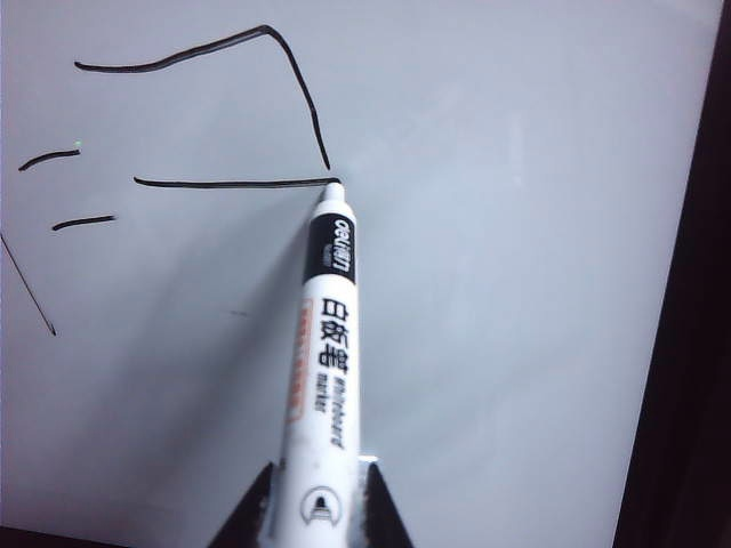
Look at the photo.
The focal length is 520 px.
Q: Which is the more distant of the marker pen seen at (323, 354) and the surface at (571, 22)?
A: the surface at (571, 22)
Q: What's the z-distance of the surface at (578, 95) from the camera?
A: about 15.4cm
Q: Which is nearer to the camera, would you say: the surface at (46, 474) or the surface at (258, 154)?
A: the surface at (258, 154)
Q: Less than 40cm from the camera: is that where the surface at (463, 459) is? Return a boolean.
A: true
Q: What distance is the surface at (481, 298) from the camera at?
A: about 20.3cm
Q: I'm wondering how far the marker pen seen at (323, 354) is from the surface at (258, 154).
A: about 9.9cm
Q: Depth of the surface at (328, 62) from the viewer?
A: about 16.1cm
